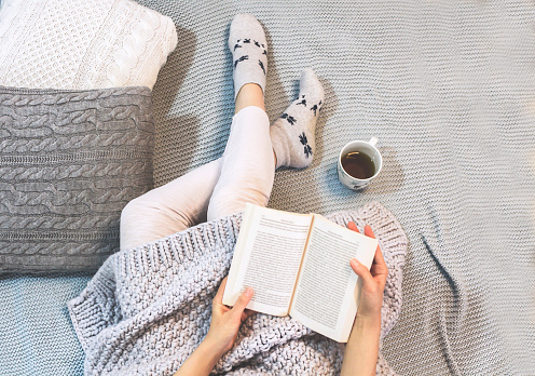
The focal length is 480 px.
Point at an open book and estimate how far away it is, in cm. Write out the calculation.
Location: (299, 268)
Edge pixels: (237, 240), (358, 296)
Span in the image = sqrt((358 - 237)^2 + (296 - 240)^2) = 133 px
Real span ≈ 23.0 cm
Depth = focal length * real span / span in the image = 480 * 23.0 / 133 = 83.0 cm
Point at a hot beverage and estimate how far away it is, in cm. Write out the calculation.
Location: (358, 164)
Edge pixels: (342, 157), (374, 173)
Span in the image = sqrt((374 - 342)^2 + (173 - 157)^2) = 36 px
Real span ≈ 7.8 cm
Depth = focal length * real span / span in the image = 480 * 7.8 / 36 = 104.0 cm
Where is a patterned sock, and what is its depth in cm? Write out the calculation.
Location: (299, 124)
Edge pixels: (287, 166), (313, 71)
Span in the image = sqrt((313 - 287)^2 + (166 - 71)^2) = 98 px
Real span ≈ 21.9 cm
Depth = focal length * real span / span in the image = 480 * 21.9 / 98 = 107.3 cm
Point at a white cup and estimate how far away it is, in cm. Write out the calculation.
Location: (365, 150)
Edge pixels: (346, 186), (373, 137)
Span in the image = sqrt((373 - 346)^2 + (186 - 137)^2) = 56 px
Real span ≈ 11.7 cm
Depth = focal length * real span / span in the image = 480 * 11.7 / 56 = 100.3 cm
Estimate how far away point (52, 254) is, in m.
0.909
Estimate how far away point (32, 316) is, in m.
0.942
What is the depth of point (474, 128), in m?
1.092
